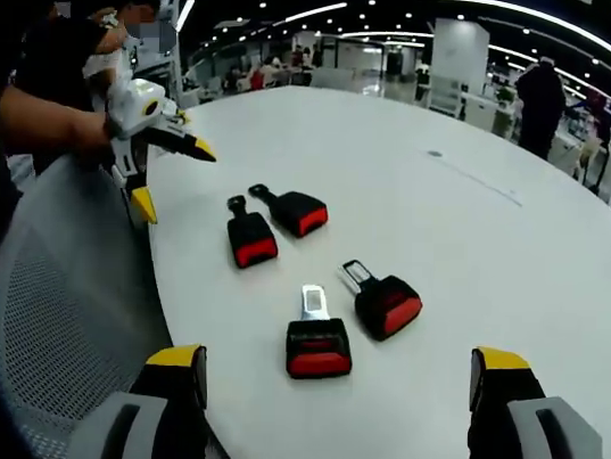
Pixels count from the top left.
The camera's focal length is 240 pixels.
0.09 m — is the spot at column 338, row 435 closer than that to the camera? no
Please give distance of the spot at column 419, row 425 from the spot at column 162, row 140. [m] Around 0.479 m.
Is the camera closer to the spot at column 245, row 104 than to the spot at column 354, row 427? no
